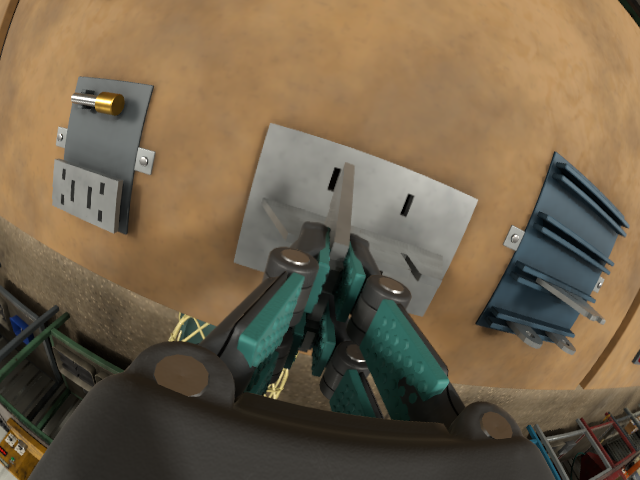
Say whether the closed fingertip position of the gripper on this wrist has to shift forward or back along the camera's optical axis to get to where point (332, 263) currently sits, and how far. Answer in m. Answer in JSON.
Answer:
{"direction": "back", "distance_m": 0.020}

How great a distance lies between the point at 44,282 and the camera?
4.273 feet

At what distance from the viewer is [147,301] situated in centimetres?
129.8

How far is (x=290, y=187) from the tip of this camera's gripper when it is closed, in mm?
132

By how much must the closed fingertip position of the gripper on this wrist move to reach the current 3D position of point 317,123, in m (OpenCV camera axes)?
(-0.002, -0.122, 0.102)

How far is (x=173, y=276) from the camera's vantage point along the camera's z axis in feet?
0.917

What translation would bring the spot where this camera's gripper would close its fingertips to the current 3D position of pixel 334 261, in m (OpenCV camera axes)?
(0.005, -0.015, -0.018)

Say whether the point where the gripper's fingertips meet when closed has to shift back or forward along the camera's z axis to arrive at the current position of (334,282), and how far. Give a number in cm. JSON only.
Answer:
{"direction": "back", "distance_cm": 2.1}

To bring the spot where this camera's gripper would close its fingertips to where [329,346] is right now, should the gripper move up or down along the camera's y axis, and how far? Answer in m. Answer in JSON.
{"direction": "down", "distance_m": 0.017}

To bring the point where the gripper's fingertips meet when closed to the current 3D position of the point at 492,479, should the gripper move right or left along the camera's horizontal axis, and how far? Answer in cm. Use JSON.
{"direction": "right", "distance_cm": 2.5}

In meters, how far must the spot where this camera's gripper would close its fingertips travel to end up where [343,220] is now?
0.033

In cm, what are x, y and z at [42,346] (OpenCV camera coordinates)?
(-197.6, 75.8, 122.9)

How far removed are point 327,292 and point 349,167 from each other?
84mm

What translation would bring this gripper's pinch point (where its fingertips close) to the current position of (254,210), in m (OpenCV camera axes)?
(-0.058, -0.049, 0.118)

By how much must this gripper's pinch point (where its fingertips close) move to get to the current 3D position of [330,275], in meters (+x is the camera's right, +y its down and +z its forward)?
(0.004, -0.010, -0.022)

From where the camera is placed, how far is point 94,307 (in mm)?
1336

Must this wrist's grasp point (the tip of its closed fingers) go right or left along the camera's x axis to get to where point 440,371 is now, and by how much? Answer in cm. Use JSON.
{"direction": "right", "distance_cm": 2.7}

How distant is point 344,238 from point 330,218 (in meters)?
0.040

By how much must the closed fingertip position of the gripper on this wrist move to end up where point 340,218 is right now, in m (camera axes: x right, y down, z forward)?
(0.009, -0.032, -0.006)
